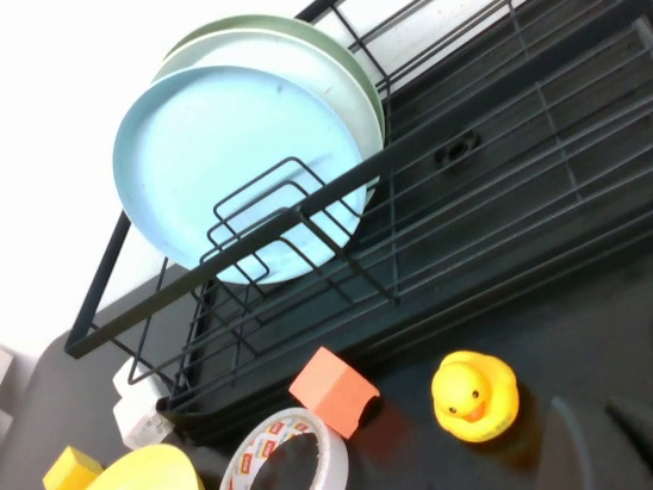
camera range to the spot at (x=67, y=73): 0.704 m.
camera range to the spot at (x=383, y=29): 0.643 m.
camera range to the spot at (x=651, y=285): 0.387 m.
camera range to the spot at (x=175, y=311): 0.696 m.
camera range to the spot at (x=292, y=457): 0.092 m.
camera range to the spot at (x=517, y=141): 0.520 m.
